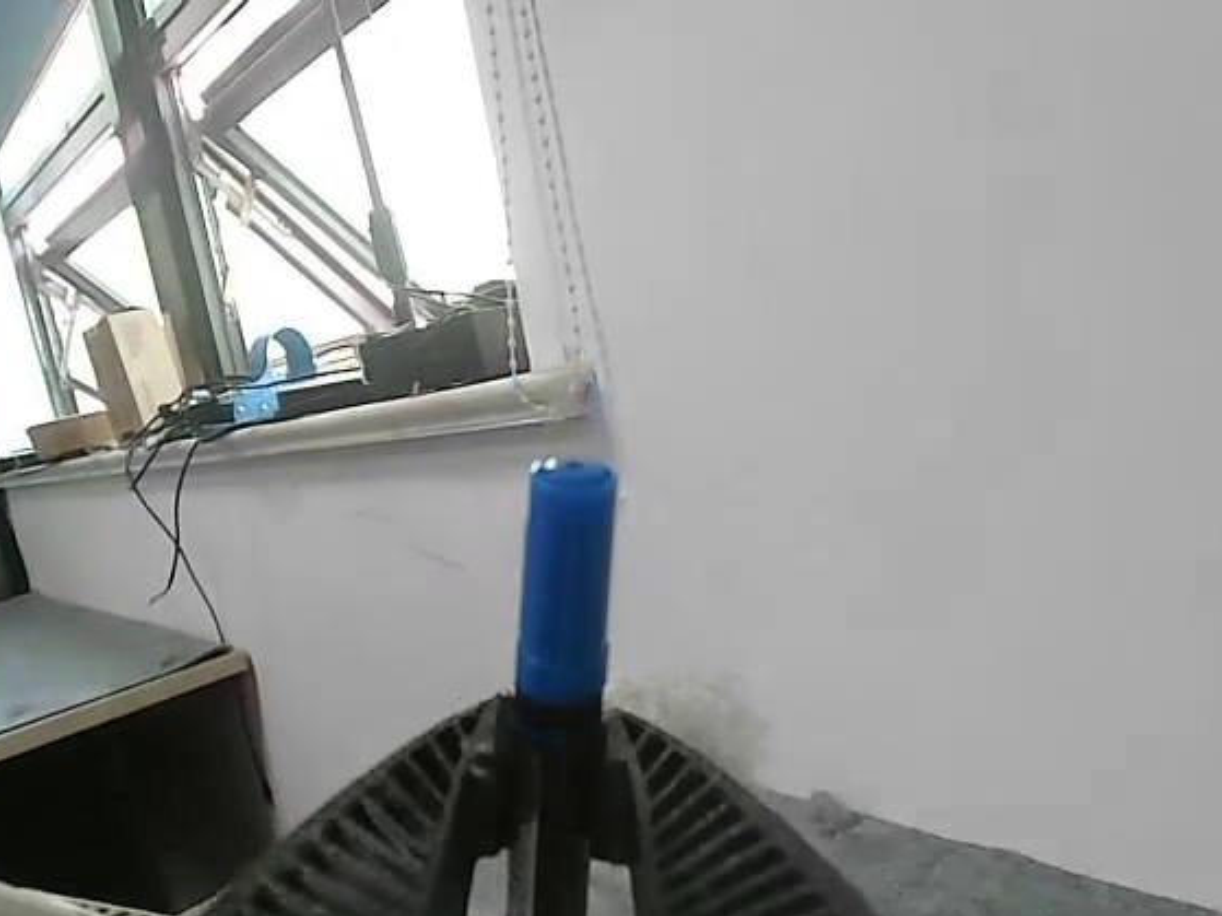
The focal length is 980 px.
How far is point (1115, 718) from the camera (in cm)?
46.2
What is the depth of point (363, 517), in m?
0.934
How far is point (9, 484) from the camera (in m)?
2.032
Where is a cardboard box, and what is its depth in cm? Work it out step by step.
Pixel: (127, 368)
Edges: (97, 382), (177, 359)
Apparent span = √((177 − 97)² + (382 − 359)²) = 83 px
True span ≈ 12.7 cm
Distance from the camera = focal length × true span ÷ apparent span = 980 × 12.7 ÷ 83 = 150.0 cm
